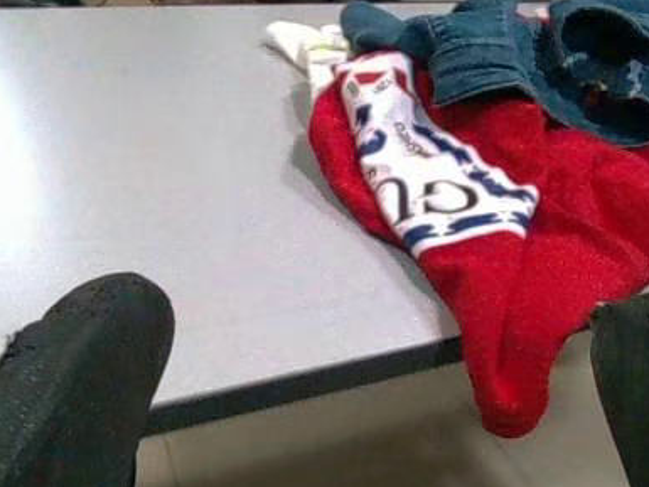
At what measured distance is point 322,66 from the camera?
560 millimetres

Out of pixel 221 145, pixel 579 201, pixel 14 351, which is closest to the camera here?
pixel 14 351

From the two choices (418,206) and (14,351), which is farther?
(418,206)

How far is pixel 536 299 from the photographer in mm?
293

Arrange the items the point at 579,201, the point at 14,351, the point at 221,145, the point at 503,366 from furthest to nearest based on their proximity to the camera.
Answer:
the point at 221,145 > the point at 579,201 > the point at 503,366 > the point at 14,351

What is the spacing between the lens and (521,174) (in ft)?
1.245

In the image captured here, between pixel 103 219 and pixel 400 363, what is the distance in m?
0.186

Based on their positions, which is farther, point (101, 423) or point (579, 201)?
point (579, 201)

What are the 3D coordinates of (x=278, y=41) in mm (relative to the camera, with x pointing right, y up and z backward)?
(-46, 201, -699)

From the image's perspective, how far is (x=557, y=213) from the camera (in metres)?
0.349

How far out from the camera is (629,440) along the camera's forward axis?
8.9 centimetres

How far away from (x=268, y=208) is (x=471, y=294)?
15.4 centimetres

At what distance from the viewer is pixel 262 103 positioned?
57.1 cm

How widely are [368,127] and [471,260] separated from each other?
0.149m

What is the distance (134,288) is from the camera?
0.095m

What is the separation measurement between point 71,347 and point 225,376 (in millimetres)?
202

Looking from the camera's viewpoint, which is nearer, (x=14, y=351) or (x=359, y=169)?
(x=14, y=351)

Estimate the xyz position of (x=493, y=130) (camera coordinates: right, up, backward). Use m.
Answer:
(0.099, 0.066, -0.410)

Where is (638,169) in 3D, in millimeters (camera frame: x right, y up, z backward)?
(172, 40, -381)

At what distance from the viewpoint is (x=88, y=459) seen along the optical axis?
2.84 inches

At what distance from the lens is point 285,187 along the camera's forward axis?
0.437 metres

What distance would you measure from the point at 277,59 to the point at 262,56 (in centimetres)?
1.9

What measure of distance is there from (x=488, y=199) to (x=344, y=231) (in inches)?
3.19
